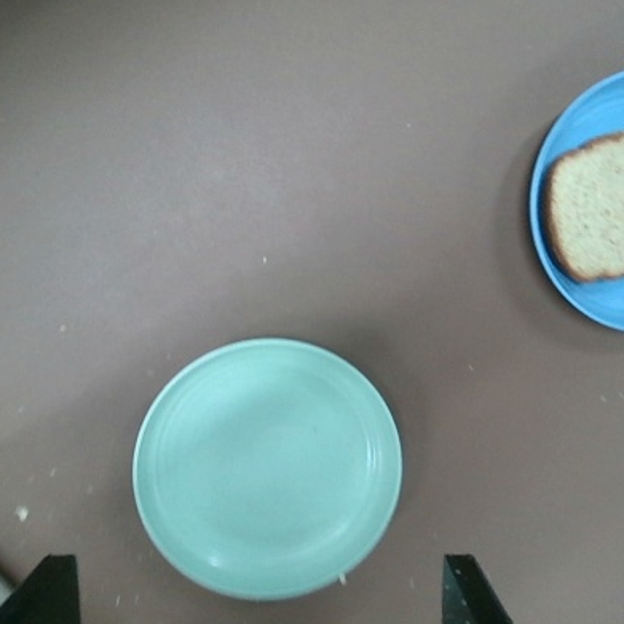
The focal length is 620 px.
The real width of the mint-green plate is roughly 19.9 cm.
